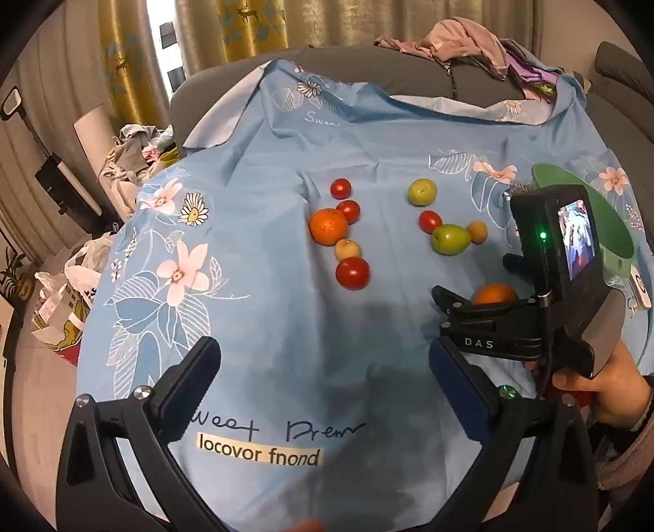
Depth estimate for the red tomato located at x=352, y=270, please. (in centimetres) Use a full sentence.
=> The distance between the lens and the red tomato located at x=352, y=270 is 22.3 cm.
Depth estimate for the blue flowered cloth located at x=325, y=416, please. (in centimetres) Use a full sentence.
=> The distance between the lens and the blue flowered cloth located at x=325, y=416 is 15.6 cm.
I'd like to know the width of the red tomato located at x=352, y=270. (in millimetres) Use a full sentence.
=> The width across the red tomato located at x=352, y=270 works out to 31 mm.
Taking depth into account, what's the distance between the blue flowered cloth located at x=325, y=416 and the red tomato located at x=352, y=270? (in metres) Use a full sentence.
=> Measured in 3D, the distance from the blue flowered cloth located at x=325, y=416 to the red tomato located at x=352, y=270 is 0.125 m.
